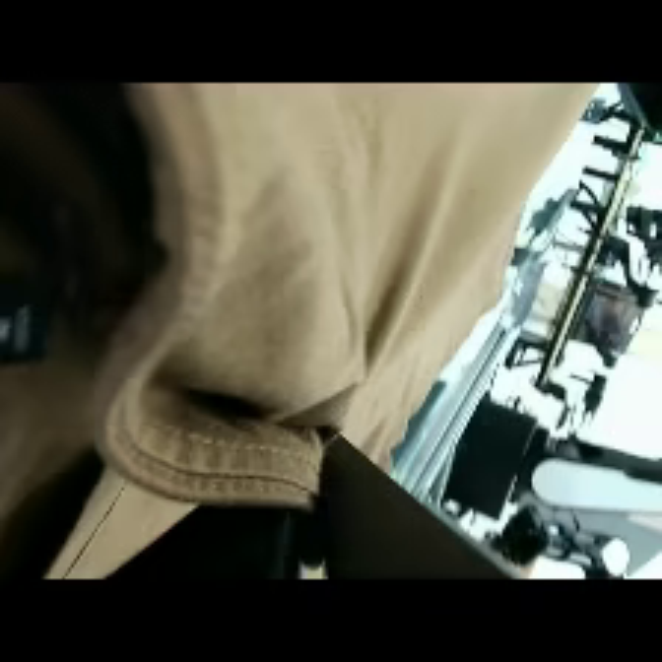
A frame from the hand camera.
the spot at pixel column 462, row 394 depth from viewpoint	81.9 cm.
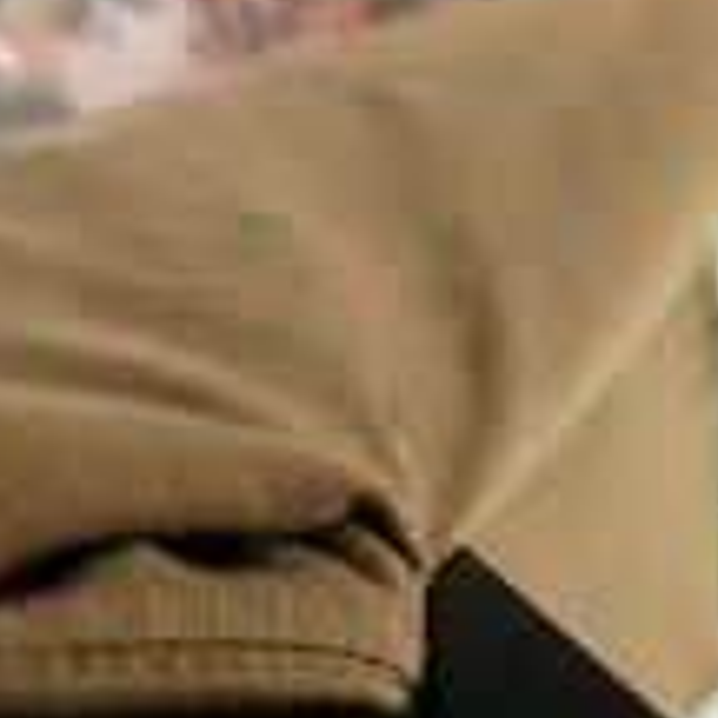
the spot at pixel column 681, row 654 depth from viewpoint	72.4 cm.
